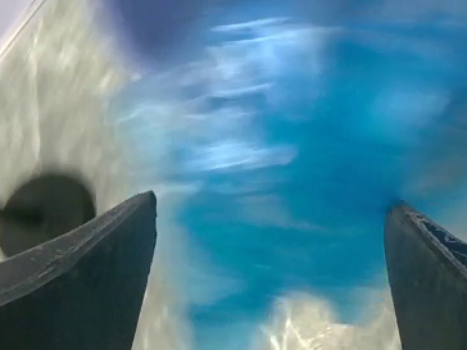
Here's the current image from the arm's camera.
Camera-to-spot at pixel [6, 45] range? Measure in centimetres.
=> 63.7
Is the spot at pixel [105, 186] less than 85 centimeters away from where the picture was taken?
=> Yes.
Range to the spot at pixel [32, 278]? Measure in centimetres.
=> 8.9
Distance of the spot at pixel [58, 63] from the lens? Measure in centimetres.
=> 59.7
What's the depth of the spot at pixel [114, 203] in this frame? Measure in centimetres.
=> 52.0
Give me the range from the camera to the spot at pixel [21, 304]. Measure in centimetres.
=> 8.0
